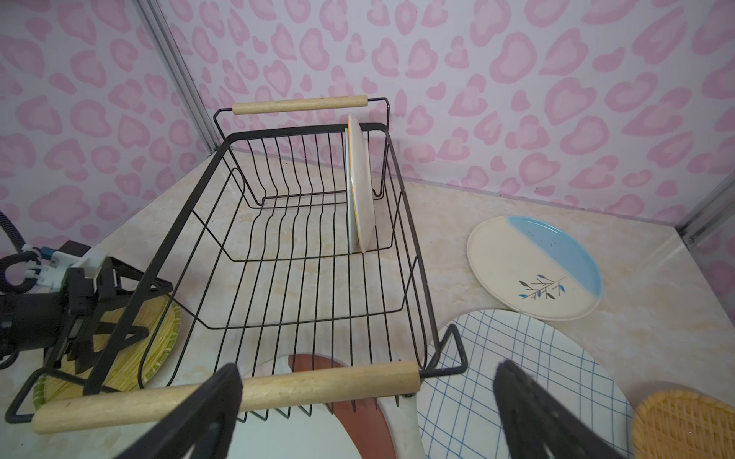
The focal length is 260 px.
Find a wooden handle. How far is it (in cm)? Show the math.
Location: (350, 101)
Opposite edges: (232, 109), (367, 100)
Size in the image = √((367 − 232)² + (109 − 100)²) = 135 px
Real size ≈ 24.6 cm
Depth = focal length × real size ÷ size in the image = 260 × 24.6 ÷ 135 = 47.4 cm
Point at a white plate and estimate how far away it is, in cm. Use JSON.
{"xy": [532, 266], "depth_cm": 44.5}
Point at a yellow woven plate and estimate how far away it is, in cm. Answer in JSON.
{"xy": [664, 423], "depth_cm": 28.9}
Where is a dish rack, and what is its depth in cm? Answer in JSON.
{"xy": [281, 300], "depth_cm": 43.4}
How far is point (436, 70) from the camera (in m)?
0.498
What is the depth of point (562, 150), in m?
0.509
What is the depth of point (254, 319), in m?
0.414
